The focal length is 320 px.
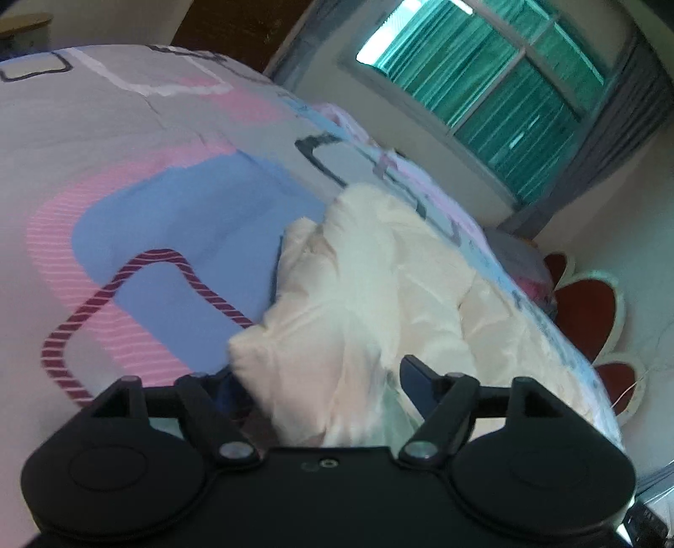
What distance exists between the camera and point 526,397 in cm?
8.2

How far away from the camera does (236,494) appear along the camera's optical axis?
4.7cm

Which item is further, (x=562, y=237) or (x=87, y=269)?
(x=562, y=237)

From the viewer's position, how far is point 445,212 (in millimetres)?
874

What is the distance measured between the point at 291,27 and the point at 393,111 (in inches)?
35.31

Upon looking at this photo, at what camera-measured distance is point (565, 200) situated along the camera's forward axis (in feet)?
5.701

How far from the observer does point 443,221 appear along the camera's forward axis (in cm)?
70.9

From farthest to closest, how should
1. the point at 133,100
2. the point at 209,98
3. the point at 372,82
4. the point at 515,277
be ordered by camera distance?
the point at 372,82, the point at 515,277, the point at 209,98, the point at 133,100

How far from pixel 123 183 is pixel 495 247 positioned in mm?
1939

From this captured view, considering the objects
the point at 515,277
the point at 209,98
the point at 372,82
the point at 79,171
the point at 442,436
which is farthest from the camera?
the point at 372,82

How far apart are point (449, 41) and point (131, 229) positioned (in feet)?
8.294

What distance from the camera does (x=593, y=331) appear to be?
1.311 m

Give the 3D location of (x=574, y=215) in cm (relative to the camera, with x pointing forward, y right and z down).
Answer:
(180.9, 182.6, -54.3)

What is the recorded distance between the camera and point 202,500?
1.75 inches

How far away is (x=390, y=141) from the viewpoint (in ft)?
6.214

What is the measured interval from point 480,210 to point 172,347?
7.459 feet

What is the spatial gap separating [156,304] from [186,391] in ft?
0.335

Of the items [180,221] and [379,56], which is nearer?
[180,221]

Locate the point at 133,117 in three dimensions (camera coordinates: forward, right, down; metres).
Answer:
(0.250, -0.212, -0.181)

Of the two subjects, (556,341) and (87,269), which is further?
(556,341)

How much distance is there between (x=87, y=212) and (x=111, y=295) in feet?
0.237

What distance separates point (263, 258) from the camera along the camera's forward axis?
0.829 feet

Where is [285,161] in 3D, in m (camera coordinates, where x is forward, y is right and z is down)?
(0.393, -0.063, -0.168)
